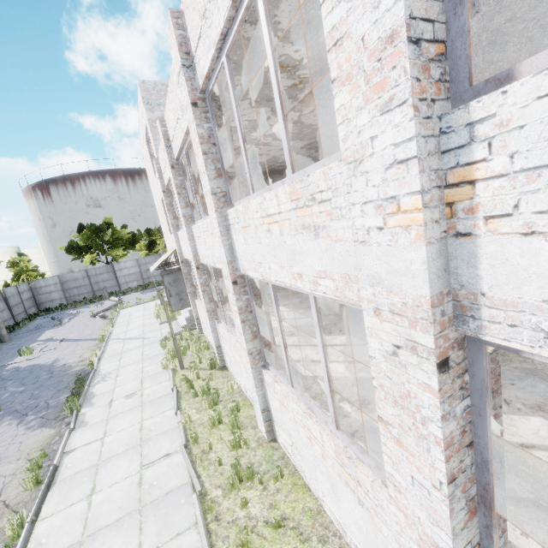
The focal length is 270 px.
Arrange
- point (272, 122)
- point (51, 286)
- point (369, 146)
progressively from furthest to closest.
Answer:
1. point (51, 286)
2. point (272, 122)
3. point (369, 146)

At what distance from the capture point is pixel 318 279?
308 cm

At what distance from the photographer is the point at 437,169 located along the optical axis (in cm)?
157

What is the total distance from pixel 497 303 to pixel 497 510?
6.58 ft

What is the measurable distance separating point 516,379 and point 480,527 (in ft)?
14.4

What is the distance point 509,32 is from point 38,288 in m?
42.4

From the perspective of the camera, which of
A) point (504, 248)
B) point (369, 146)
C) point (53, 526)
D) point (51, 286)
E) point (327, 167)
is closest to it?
point (504, 248)

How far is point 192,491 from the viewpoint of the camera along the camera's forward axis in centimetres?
562

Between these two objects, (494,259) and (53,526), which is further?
(53,526)

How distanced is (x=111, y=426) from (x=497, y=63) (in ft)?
48.6

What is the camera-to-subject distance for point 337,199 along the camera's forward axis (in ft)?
8.05

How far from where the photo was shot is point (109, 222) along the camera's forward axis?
37.6 meters

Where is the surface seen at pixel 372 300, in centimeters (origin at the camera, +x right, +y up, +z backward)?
(75, -21, -209)

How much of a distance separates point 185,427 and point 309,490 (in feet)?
12.9

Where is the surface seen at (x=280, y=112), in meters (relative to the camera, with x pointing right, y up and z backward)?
(0.07, 1.84, -3.12)

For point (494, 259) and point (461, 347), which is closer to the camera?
point (494, 259)

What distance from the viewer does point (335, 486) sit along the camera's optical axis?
4121 millimetres

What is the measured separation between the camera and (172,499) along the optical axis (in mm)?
5520

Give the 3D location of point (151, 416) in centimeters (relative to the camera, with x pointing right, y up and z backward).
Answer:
(-371, -433, -833)

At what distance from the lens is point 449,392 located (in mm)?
1811

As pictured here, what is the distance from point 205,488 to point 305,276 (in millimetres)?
5246

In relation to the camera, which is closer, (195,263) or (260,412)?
(260,412)

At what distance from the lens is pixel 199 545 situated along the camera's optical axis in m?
4.61
